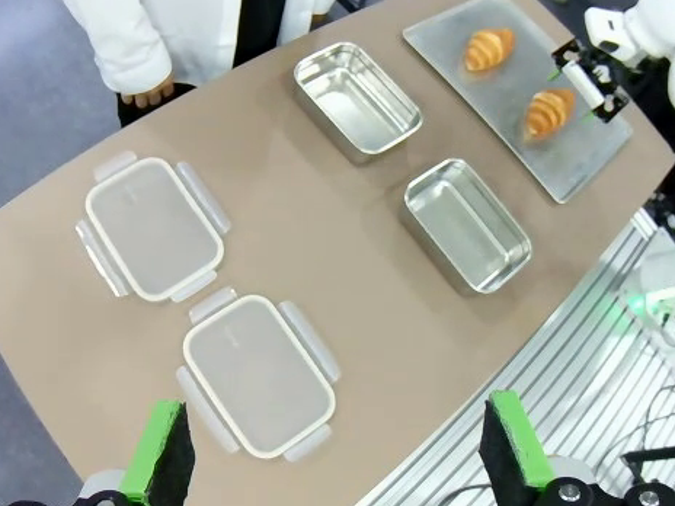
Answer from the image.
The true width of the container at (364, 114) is 18.9 centimetres.
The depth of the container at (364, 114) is 79.7 centimetres.
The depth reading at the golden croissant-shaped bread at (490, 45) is 85.8 centimetres.
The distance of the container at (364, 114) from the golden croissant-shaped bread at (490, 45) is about 28.5 centimetres.
